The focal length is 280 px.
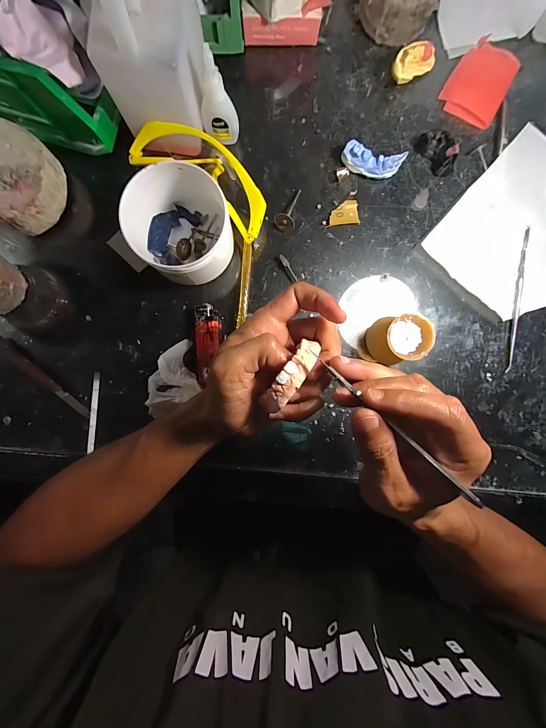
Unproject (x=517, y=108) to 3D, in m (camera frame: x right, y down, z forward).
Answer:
(0.273, -0.285, 0.314)

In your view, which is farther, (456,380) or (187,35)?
(456,380)

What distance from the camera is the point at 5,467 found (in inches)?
22.46

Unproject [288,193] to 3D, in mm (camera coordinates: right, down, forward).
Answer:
(17, -185, 306)

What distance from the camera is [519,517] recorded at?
0.305 m

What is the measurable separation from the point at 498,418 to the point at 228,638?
12.99 inches

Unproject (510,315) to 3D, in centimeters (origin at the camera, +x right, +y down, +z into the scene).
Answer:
(25.9, -5.3, 30.8)

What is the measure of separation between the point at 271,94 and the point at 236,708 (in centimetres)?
51.6

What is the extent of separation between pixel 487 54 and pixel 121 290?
46.2cm

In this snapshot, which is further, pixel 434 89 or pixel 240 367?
pixel 434 89

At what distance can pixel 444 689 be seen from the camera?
198 mm

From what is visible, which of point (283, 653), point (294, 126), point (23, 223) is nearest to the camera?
point (283, 653)

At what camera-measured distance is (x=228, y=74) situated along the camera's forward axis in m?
0.305

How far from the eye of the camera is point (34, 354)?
0.973ft

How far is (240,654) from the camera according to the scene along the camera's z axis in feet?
0.649

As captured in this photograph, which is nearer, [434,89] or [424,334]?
[424,334]

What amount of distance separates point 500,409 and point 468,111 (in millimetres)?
327

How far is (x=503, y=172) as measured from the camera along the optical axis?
0.306 meters

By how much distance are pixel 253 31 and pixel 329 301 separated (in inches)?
12.44

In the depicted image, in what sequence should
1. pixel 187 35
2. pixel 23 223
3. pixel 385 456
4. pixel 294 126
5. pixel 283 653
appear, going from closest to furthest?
pixel 385 456 → pixel 283 653 → pixel 187 35 → pixel 23 223 → pixel 294 126

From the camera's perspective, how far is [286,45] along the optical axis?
0.303 meters

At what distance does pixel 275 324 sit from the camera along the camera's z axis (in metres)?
0.209

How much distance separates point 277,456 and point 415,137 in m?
0.380
